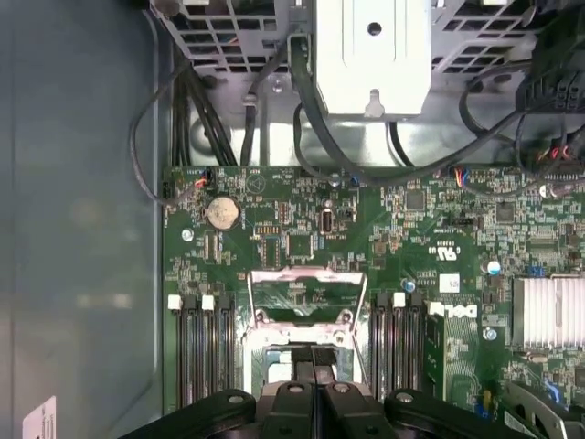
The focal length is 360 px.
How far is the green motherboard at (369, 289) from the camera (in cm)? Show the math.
Actual size ~ 23.4 cm
Edges: (164, 289), (529, 289)
Size in pixels = 529 - 164 = 365 px
Distance = focal length * actual size / size in pixels = 360 * 23.4 / 365 = 23.1 cm
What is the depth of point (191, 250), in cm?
23.7
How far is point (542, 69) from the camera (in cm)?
17.5
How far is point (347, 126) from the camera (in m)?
0.249
